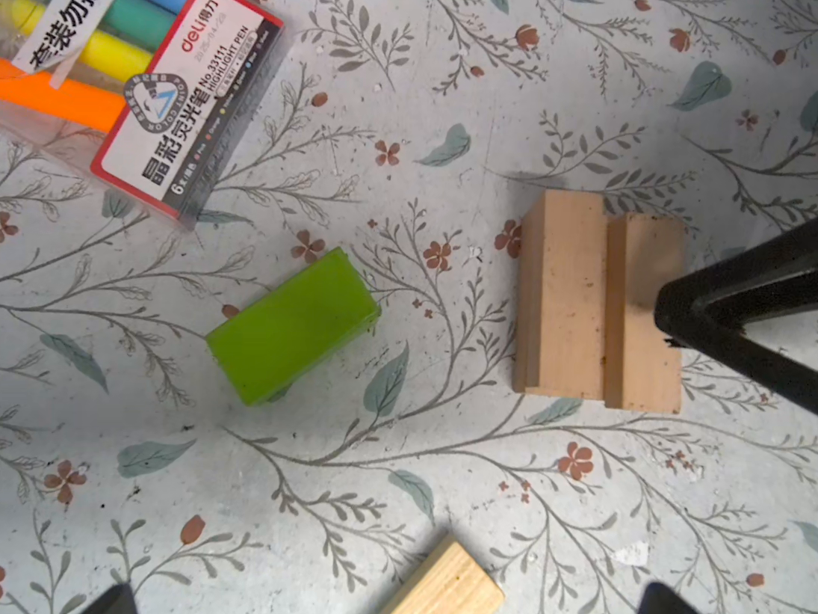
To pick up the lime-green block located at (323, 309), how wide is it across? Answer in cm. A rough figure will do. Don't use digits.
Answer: three centimetres
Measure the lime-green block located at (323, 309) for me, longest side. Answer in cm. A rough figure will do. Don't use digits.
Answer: six centimetres
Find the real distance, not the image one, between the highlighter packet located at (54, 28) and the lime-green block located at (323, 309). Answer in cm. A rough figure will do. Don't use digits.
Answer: sixteen centimetres
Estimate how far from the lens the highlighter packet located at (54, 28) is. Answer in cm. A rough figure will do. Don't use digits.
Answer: twenty-one centimetres
